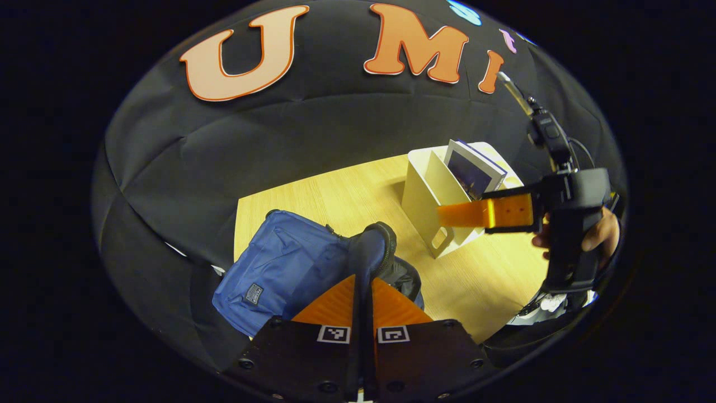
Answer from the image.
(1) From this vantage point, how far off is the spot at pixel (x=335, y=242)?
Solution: Approx. 0.378 meters.
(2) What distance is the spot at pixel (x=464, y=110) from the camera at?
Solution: Approx. 0.561 meters.
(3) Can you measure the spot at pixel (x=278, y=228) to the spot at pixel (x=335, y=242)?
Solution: Approx. 0.132 meters.
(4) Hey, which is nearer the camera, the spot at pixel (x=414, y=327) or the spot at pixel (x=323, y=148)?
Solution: The spot at pixel (x=414, y=327).
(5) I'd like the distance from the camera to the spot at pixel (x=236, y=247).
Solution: Approx. 0.443 meters.
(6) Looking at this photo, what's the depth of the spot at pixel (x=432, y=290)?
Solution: Approx. 0.356 meters.
